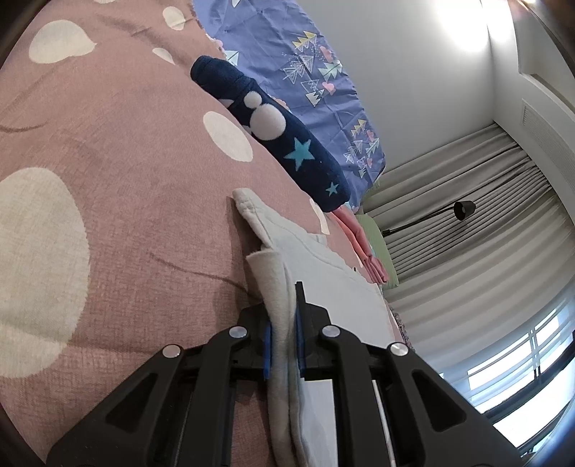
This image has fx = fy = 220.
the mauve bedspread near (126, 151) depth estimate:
0.084 m
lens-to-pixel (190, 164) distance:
0.124 m
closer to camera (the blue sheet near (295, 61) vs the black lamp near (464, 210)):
the blue sheet
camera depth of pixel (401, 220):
1.540 m
